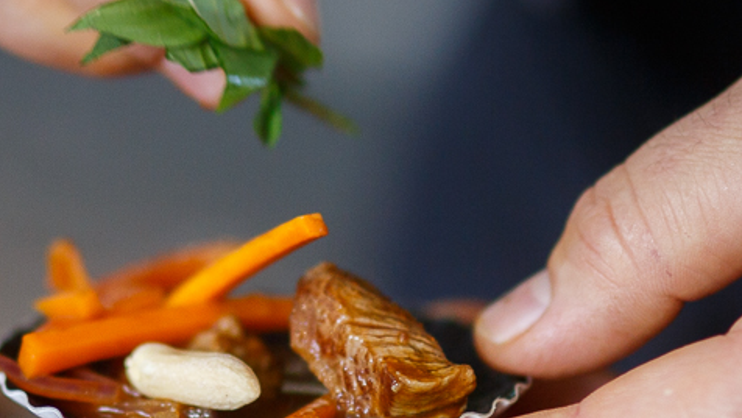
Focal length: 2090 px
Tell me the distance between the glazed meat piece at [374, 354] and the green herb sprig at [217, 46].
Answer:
Around 2.7 inches
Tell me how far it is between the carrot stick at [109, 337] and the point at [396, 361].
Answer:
Around 2.2 inches
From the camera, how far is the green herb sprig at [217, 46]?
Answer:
Around 14.6 inches
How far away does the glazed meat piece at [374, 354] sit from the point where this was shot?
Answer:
Around 13.4 inches
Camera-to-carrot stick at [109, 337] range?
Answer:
Around 14.5 inches
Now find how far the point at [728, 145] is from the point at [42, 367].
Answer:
Around 4.7 inches
